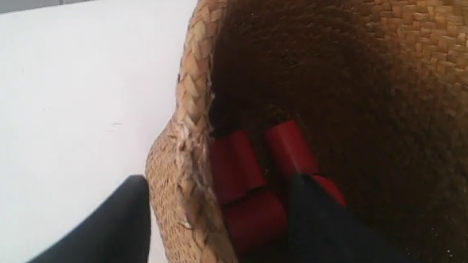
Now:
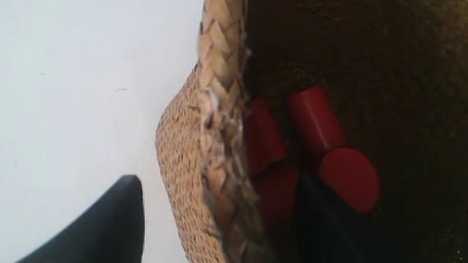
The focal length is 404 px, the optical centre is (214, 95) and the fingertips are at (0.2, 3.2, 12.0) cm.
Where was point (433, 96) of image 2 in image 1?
[389, 129]
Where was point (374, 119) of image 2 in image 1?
[341, 150]
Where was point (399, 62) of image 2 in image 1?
[359, 100]
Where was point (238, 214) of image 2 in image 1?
[202, 212]
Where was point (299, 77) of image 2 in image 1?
[276, 113]
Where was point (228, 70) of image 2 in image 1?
[196, 109]
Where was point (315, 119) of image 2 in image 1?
[289, 150]
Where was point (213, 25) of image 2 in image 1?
[186, 77]
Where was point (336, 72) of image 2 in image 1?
[307, 108]
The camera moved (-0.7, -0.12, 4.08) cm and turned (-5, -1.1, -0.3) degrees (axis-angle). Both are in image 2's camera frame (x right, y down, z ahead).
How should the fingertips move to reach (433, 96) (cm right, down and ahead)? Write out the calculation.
In image 1: (389, 129)
Lens distortion: small
With the camera's turn undone = (389, 129) rotated by (5, 1.1, 0.3) degrees = (398, 95)
Disparity in x = 398 - 433 = -35 px
Pixels from centre = 398 - 214 = 184 px
Depth = (focal length · move right - pixels from centre · move ahead) / disparity = (404 · (-0.7) - 184 · 4.08) / (-35) = (-282.8 - 750.72) / (-35) = -1033.52 / (-35) = 29.5 cm
Right of the camera ≈ 15.8 cm
Down from the camera ≈ 0.1 cm
Offset = (right, down, depth) - fingertips = (15.8, 0.1, 29.5) - (0.2, 3.2, 12.0) = (15.6, -3.1, 17.5) cm
Between the fingers? no
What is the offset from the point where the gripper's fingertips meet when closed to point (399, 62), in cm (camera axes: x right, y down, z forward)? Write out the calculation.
In image 1: (359, 100)
Lens distortion: small
With the camera's turn undone = (359, 100) rotated by (5, 1.1, 0.3) degrees = (368, 65)
Disparity in x = 368 - 399 = -31 px
Pixels from centre = 368 - 214 = 154 px
Depth = (focal length · move right - pixels from centre · move ahead) / disparity = (404 · (-0.7) - 154 · 4.08) / (-31) = (-282.8 - 628.32) / (-31) = -911.12 / (-31) = 29.4 cm
Right of the camera ≈ 13.3 cm
Down from the camera ≈ -2.3 cm
Offset = (right, down, depth) - fingertips = (13.3, -2.3, 29.4) - (0.2, 3.2, 12.0) = (13.1, -5.5, 17.4) cm
Between the fingers? no
